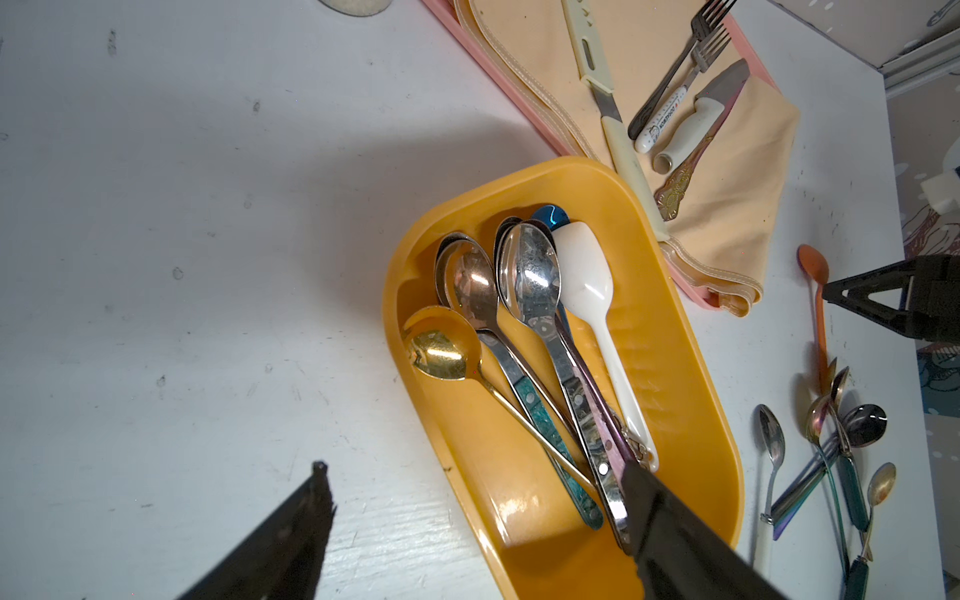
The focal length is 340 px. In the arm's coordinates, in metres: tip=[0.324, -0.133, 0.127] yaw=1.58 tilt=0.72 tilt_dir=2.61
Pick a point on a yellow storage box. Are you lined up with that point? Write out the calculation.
Yellow storage box: at (571, 166)
Going straight down, the gripper lands at: (428, 438)
Error right in the image: about 0.076 m
Error up in the image: about 0.126 m
Image right, in the arm's axes = (cos(yaw), sin(yaw)) = (cos(1.58), sin(1.58)) = (-0.009, 1.000)
Image up, in the arm's axes = (-sin(yaw), cos(yaw)) = (-1.000, -0.009)
Move = error right * image right + error up * image up = 0.076 * (-0.009, 1.000) + 0.126 * (-1.000, -0.009) = (-0.127, 0.075) m
Target = tip + move = (0.324, -0.133) + (-0.127, 0.075) = (0.197, -0.058) m
Length of the move = sqrt((-0.127)^2 + 0.075^2) = 0.147 m
Lined up (within 0.02 m)? 0.147 >= 0.02, so no
